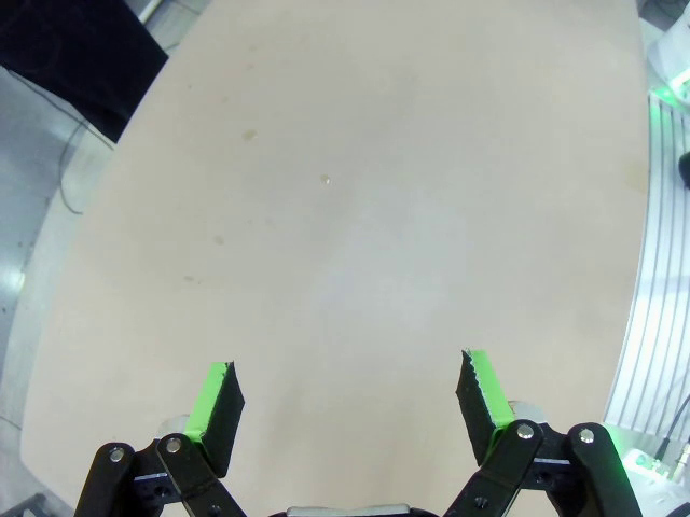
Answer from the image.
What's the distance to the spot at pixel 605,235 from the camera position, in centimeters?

~34.6 centimeters

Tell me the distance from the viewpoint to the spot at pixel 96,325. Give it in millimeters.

~360 millimeters

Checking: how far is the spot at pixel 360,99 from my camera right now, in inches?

~15.3 inches

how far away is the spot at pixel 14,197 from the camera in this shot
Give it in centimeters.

~142.0 centimeters

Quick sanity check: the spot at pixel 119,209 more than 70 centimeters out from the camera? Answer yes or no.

no

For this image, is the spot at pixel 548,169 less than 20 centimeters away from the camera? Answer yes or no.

no

